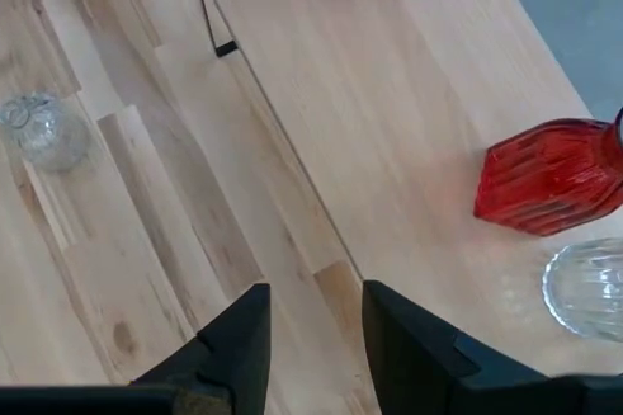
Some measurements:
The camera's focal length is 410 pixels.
[INFO] fingertip plane to the red vase at pixel x=562, y=171 (cm): 11.6
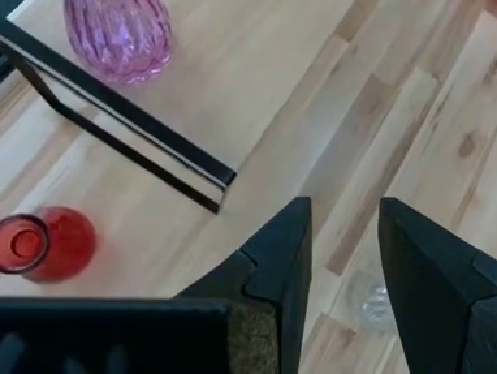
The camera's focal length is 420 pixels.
[INFO] fingertip plane to the ribbed pink vase at pixel x=115, y=8 (cm): 16.6
